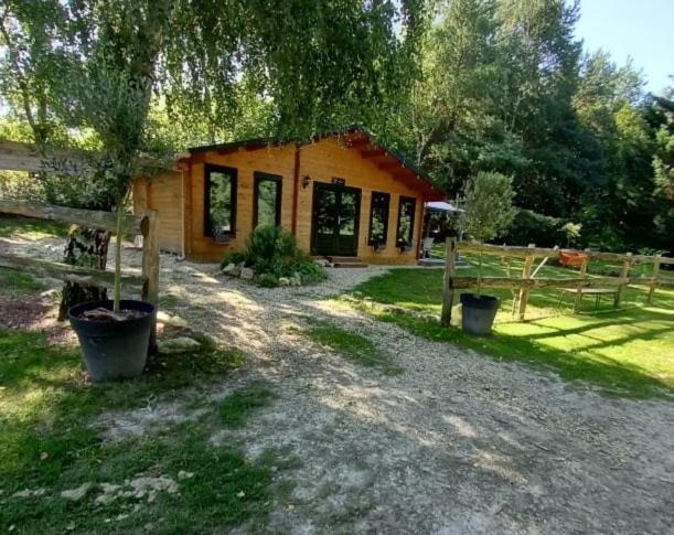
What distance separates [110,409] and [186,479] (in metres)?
0.99

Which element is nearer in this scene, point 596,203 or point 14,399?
point 14,399

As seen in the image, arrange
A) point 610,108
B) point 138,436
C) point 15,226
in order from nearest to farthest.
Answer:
point 138,436 → point 15,226 → point 610,108

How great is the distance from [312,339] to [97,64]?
325 cm

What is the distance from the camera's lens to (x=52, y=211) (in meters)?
3.30

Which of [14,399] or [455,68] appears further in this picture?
[455,68]

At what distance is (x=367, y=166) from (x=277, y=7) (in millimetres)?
8679

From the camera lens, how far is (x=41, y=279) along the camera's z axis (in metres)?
6.05

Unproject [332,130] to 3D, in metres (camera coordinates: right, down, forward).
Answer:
(-0.05, -1.68, 4.97)

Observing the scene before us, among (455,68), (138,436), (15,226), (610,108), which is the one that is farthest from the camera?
(610,108)

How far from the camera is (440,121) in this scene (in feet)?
73.4

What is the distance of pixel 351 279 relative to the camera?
9.15m

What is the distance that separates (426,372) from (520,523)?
6.70 feet

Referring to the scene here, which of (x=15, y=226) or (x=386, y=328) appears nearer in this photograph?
(x=386, y=328)

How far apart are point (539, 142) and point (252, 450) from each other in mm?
25151

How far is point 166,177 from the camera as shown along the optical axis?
31.2 ft

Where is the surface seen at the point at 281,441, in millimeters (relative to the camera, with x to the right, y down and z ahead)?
(-342, 1080, 2510)

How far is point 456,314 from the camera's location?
5.86 meters

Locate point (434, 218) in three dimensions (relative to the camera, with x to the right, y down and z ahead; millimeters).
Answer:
(5094, -2547, 21250)

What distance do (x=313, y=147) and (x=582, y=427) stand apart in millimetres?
9339

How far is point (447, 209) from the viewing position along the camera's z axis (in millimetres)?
14961

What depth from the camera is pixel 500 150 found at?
20203 mm

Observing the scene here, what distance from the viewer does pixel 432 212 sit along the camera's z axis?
701 inches
